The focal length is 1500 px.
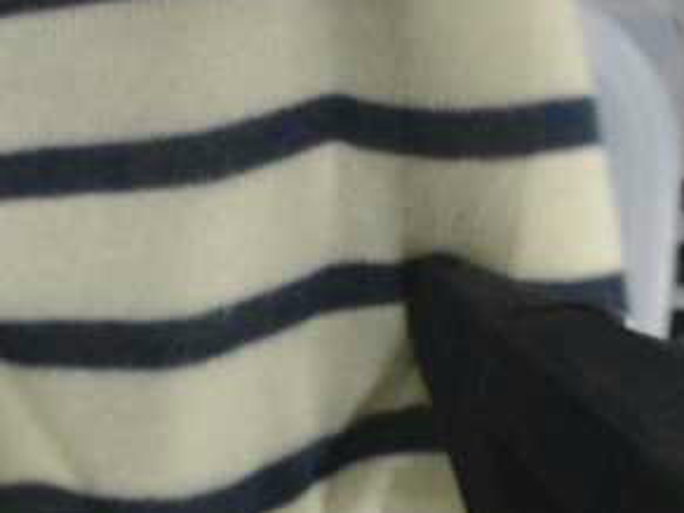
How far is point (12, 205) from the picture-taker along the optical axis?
0.14 m

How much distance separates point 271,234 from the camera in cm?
14.7

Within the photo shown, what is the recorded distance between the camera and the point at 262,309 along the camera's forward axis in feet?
0.48

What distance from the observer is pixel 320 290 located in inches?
5.92

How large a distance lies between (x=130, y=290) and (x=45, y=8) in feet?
0.10

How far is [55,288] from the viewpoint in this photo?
0.15 meters

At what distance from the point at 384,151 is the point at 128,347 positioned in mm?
32

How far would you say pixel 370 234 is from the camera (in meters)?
0.15

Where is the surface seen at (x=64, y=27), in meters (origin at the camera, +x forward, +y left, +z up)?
(0.148, 0.028, 0.023)

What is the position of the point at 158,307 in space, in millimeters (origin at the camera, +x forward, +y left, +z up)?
(146, 18, -5)

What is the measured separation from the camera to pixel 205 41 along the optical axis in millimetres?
143

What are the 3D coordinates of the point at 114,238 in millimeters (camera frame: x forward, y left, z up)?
(145, 22, 2)

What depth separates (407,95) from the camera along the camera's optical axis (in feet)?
0.48

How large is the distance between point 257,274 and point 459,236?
0.03m

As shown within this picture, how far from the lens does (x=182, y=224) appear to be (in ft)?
0.47
